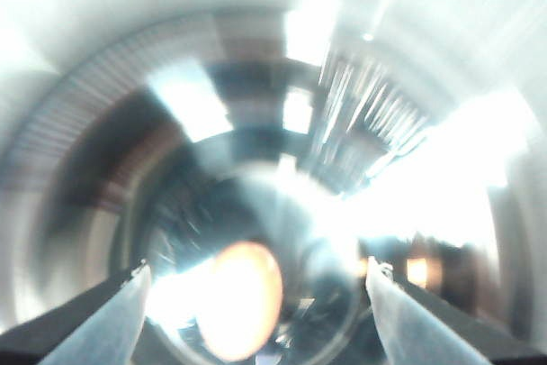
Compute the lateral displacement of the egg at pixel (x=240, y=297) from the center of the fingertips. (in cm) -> Left by 1.6 centimeters
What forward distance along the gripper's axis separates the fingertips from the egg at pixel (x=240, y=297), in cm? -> Around 10.0 centimeters
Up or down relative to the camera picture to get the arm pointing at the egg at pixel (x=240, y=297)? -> Down
